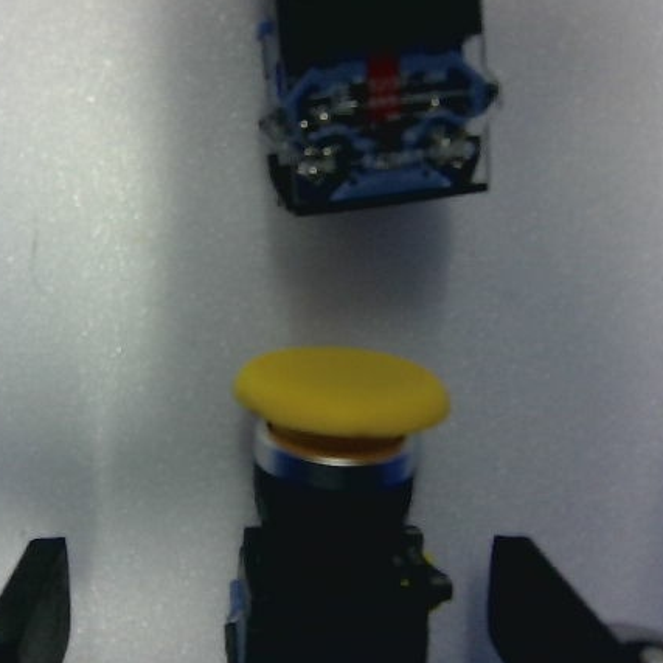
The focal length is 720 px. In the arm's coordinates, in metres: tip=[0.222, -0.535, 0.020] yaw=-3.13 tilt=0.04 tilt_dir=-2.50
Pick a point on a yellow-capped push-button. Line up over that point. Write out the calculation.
Yellow-capped push-button: at (339, 393)
Going straight down, the gripper lands at: (286, 554)
Gap right in the picture: about 0.007 m
Gap up in the picture: about 0.042 m
Picture right, in the arm's axes = (cos(yaw), sin(yaw)) = (cos(-3.13), sin(-3.13)) = (-1.000, -0.012)
Picture up, in the arm's axes = (-sin(yaw), cos(yaw)) = (0.012, -1.000)
Move = gap right * picture right + gap up * picture up = 0.007 * (-1.000, -0.012) + 0.042 * (0.012, -1.000) = (-0.006, -0.042) m
New position = tip + move = (0.222, -0.535) + (-0.006, -0.042) = (0.216, -0.577) m
Distance to move = sqrt((-0.006)^2 + (-0.042)^2) = 0.042 m
Already lined up (within 0.02 m)? 0.042 >= 0.02, so no
